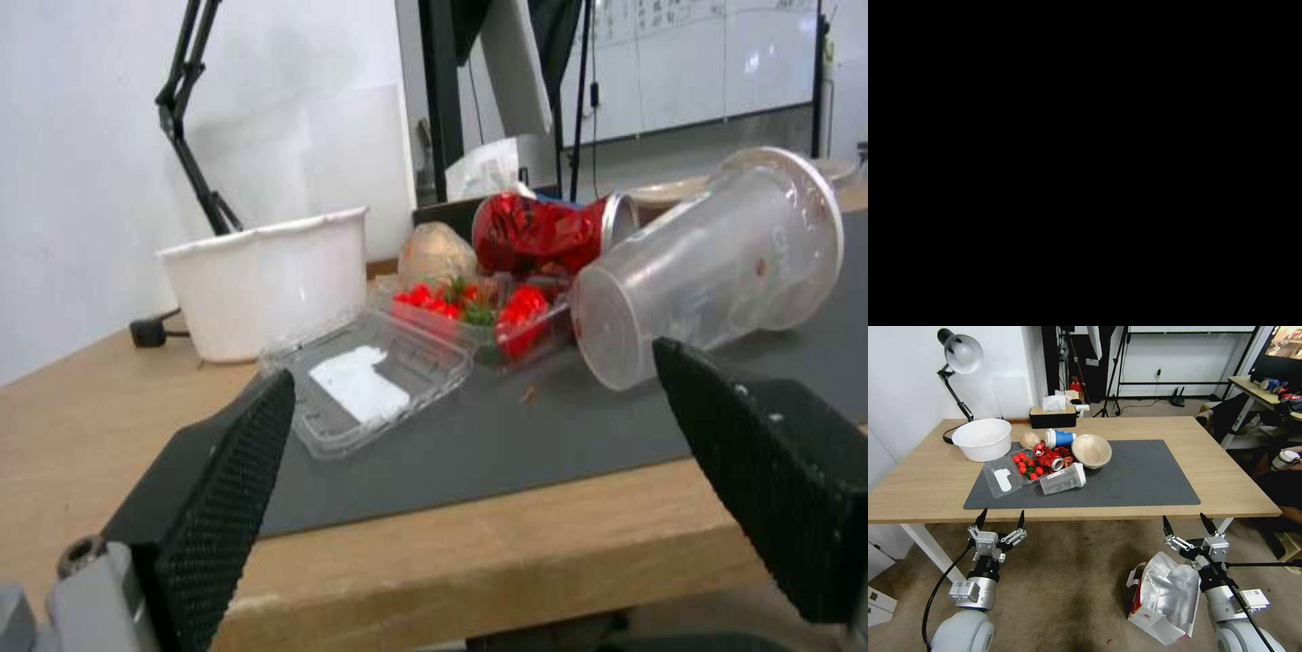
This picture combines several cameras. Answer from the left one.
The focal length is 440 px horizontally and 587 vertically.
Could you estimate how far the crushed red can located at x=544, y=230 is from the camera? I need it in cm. 34.7 centimeters
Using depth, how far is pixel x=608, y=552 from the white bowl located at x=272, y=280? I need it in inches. 13.2 inches
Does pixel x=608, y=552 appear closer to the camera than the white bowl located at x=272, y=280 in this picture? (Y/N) Y
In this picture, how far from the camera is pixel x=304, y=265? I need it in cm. 40.9 centimeters
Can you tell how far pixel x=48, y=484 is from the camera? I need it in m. 0.278 meters
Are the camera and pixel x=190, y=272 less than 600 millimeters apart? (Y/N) Y
